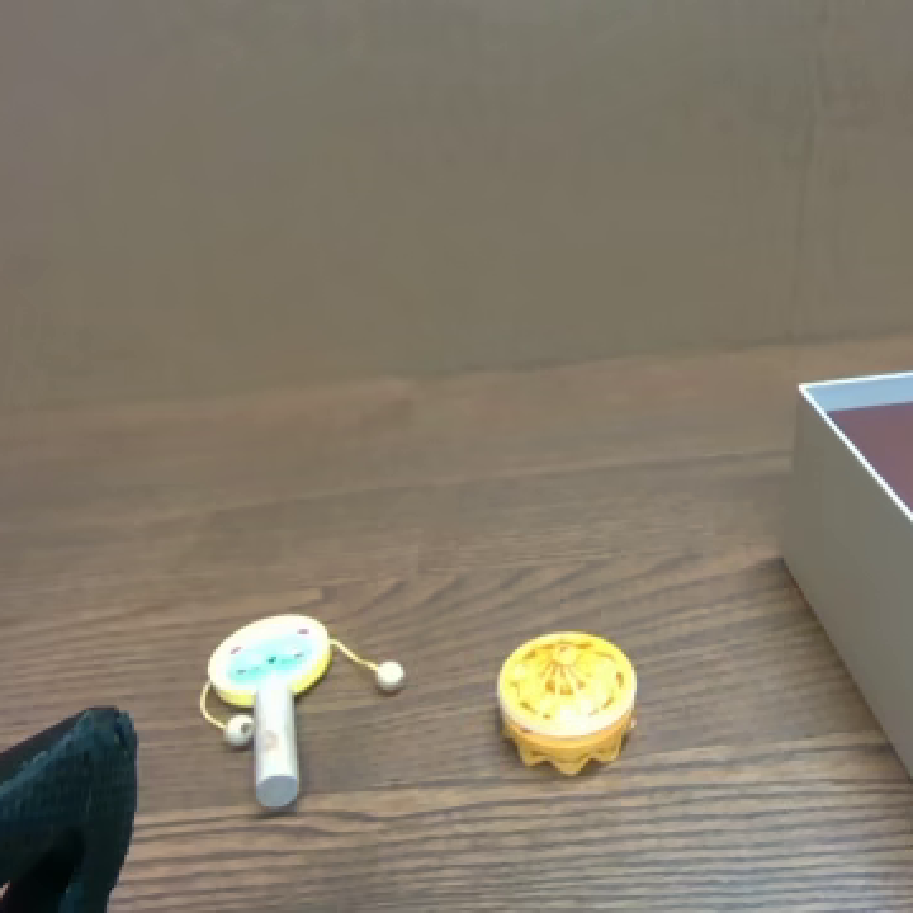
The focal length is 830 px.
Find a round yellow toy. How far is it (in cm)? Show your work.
Location: (566, 686)
Edge pixels: (566, 632), (566, 772)
Apparent size = 772 - 632 = 140 px
Physical size ≈ 5.3 cm
Depth = focal length * physical size / apparent size = 830 * 5.3 / 140 = 31.4 cm
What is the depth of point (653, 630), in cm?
36.0
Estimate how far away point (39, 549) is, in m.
0.449
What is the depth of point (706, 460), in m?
0.483
